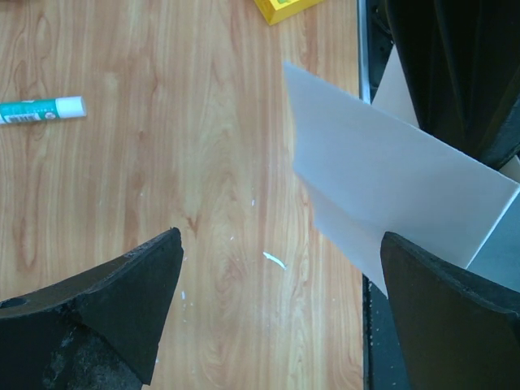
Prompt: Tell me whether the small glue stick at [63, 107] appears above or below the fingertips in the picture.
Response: Above

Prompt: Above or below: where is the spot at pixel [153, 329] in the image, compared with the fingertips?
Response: Below

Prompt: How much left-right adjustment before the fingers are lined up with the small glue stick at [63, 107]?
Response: Left by 8.5 inches

